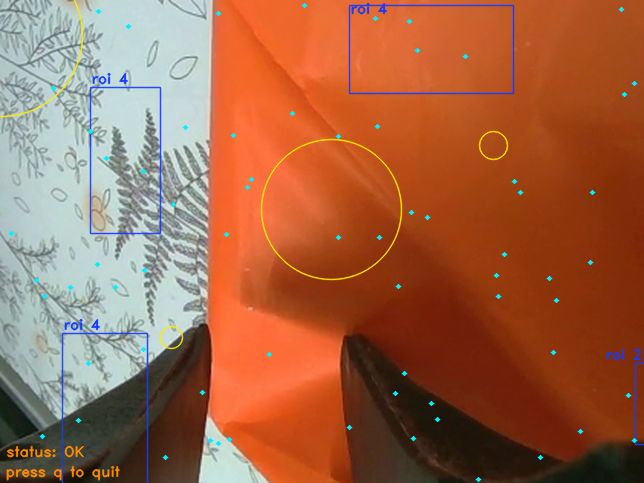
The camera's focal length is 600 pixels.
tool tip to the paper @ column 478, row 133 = 3 inches
